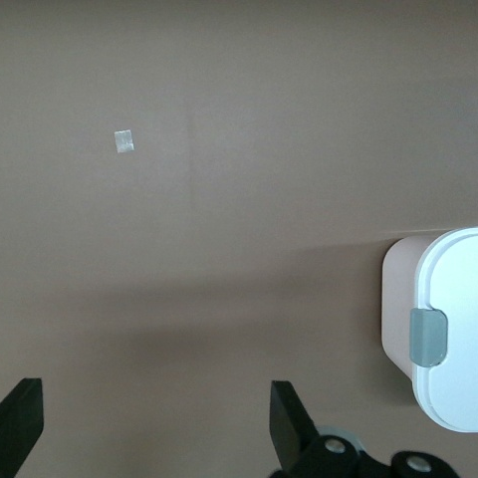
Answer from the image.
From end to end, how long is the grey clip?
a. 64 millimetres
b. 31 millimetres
a. 64 millimetres
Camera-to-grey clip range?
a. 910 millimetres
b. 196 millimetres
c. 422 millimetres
c. 422 millimetres
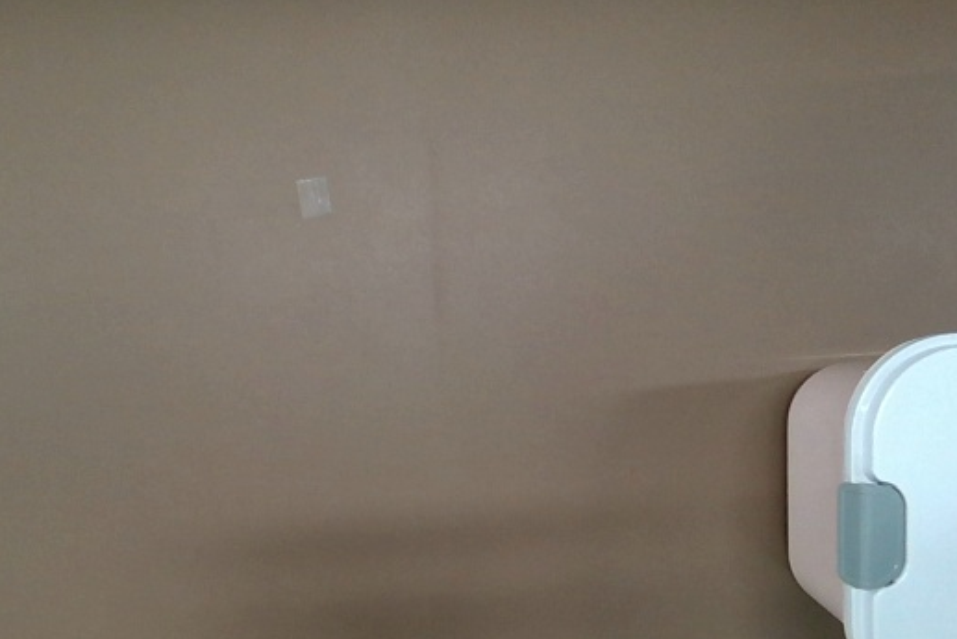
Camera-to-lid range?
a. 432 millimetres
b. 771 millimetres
a. 432 millimetres
